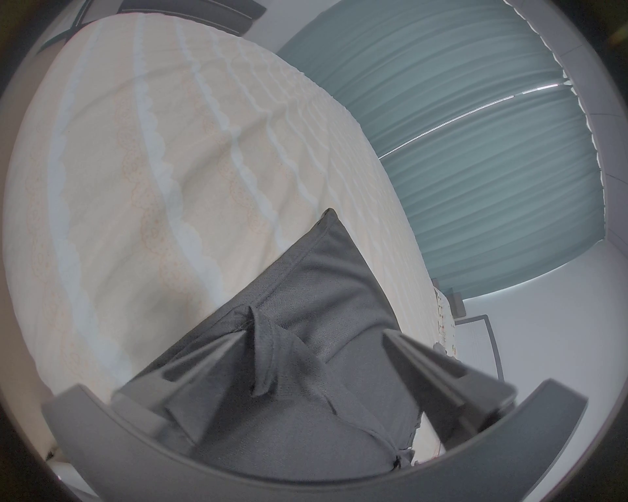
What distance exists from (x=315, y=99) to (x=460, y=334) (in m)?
2.062

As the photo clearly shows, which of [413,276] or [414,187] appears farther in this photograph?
[414,187]

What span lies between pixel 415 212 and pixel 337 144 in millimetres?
1306

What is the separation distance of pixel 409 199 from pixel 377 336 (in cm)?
146.5

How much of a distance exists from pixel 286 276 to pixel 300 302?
26 mm

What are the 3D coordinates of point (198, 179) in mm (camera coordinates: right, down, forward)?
(-87, -54, 108)

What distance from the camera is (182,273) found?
0.088m

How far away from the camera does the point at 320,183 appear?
9.73 inches

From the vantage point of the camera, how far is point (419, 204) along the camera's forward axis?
1323 millimetres

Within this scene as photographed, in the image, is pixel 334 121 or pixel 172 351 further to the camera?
pixel 334 121

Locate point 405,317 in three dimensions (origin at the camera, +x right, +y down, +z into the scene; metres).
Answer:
(0.234, 0.168, 0.384)

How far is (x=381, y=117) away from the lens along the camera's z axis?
111.3 centimetres

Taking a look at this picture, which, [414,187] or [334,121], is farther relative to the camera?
[414,187]

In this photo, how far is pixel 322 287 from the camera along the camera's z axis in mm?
173

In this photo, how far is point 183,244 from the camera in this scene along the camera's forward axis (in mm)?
92

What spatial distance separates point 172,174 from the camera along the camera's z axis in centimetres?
9.2

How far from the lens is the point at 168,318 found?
74 millimetres

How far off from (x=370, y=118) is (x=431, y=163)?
0.632 meters

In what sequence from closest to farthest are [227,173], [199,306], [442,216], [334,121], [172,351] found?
[172,351] → [199,306] → [227,173] → [334,121] → [442,216]

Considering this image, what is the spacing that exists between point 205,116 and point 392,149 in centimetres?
151.4

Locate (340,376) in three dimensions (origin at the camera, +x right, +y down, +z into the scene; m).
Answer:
(0.029, 0.132, 0.154)

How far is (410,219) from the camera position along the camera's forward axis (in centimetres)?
142.4

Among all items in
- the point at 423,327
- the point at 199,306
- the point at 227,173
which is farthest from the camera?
the point at 423,327
